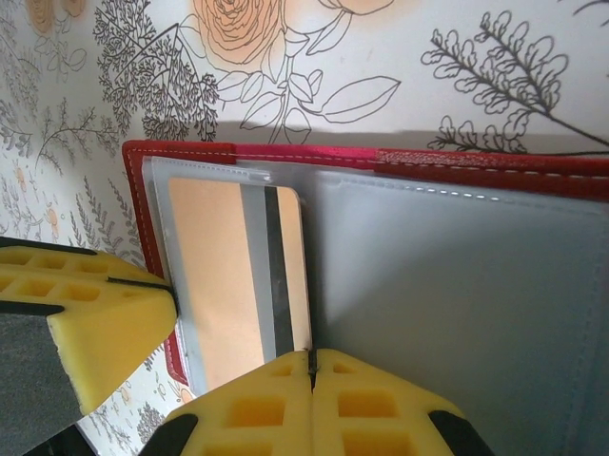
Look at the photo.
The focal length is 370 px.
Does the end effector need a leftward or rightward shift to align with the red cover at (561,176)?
right
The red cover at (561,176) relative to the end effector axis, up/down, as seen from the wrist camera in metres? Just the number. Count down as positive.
-0.054
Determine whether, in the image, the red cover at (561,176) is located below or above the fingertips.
above
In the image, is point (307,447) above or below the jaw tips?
below
